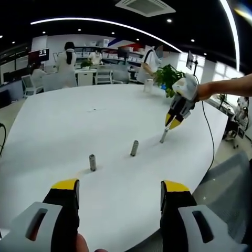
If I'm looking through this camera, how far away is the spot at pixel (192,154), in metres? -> 0.39 metres
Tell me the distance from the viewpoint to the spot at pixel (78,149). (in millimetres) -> 330 millimetres
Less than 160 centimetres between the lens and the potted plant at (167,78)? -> yes
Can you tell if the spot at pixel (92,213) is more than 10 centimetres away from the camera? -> yes
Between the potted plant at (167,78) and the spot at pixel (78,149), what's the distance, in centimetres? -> 79 centimetres
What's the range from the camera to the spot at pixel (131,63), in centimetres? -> 528 centimetres
